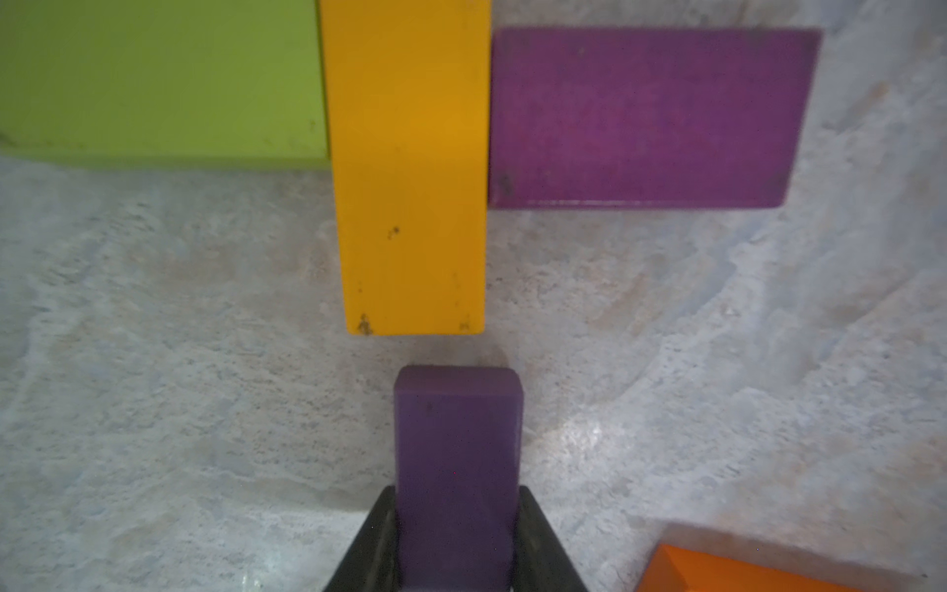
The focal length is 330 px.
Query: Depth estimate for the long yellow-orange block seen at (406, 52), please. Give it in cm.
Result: 5.6 cm
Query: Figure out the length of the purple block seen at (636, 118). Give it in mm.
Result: 57 mm
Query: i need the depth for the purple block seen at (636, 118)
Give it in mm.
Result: 61 mm
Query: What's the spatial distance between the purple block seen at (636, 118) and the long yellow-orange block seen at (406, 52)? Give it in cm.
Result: 4.3 cm
